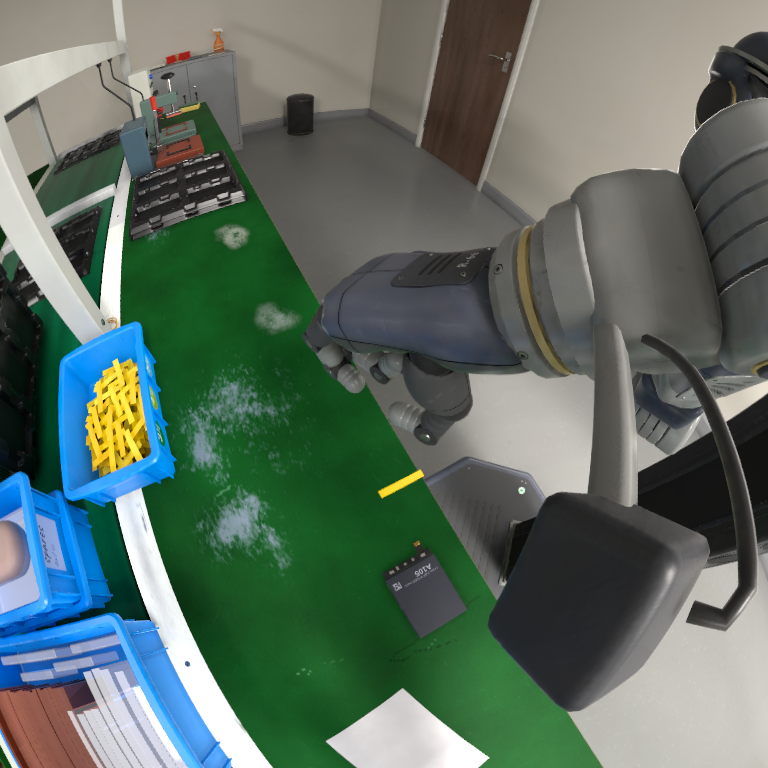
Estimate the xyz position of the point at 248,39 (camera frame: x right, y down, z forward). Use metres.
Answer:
(-1.140, -2.899, 1.766)

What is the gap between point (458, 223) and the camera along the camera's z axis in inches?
77.47

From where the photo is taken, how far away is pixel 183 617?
274mm

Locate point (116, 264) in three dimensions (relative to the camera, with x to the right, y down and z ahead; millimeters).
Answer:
(-525, -235, 521)

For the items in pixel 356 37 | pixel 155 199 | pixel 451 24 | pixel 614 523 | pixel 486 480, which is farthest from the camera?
pixel 356 37

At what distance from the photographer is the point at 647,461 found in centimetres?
127.3

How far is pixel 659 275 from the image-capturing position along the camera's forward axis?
0.068 meters

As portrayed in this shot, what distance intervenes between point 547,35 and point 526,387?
2029 millimetres

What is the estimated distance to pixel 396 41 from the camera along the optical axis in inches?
81.05

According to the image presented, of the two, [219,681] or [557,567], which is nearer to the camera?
[557,567]

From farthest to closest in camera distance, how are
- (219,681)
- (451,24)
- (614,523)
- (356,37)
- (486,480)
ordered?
1. (356,37)
2. (451,24)
3. (486,480)
4. (219,681)
5. (614,523)

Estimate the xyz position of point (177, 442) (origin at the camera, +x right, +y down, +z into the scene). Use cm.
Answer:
(-25.3, 7.2, 37.5)

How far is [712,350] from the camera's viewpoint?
6.4 cm

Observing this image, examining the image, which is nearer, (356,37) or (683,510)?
(683,510)

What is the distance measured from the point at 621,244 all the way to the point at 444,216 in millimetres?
2185

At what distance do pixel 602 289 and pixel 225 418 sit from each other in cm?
41.5

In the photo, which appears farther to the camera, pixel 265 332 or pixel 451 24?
pixel 451 24

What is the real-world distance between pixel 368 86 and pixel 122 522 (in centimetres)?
398.3

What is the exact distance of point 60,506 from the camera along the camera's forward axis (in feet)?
0.822

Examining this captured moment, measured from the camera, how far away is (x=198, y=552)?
1.035 ft

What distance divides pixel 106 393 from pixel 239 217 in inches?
17.20

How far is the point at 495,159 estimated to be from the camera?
1.993 meters

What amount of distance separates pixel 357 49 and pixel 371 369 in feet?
12.433
